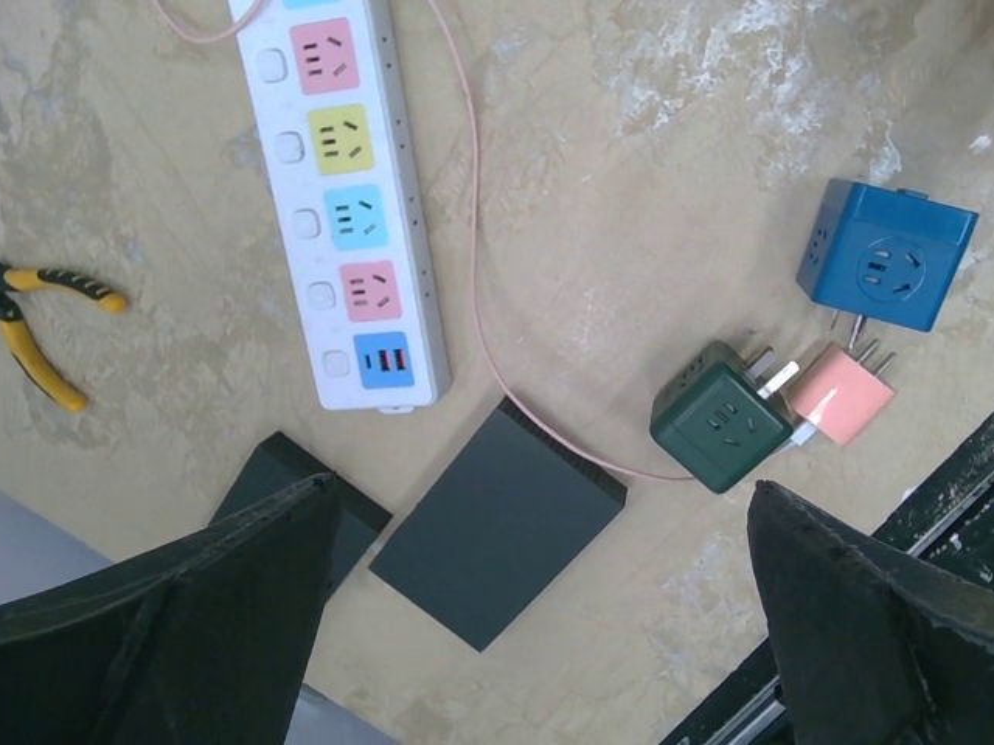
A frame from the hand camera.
If a cursor that belongs on the blue cube plug seen at (892, 239) sat on the white power strip seen at (316, 42) instead, which way would it be off, right or left?
Answer: left
If a person described the white power strip seen at (316, 42) as being to the left of the blue cube plug seen at (892, 239) here, did they make an error?
Answer: no
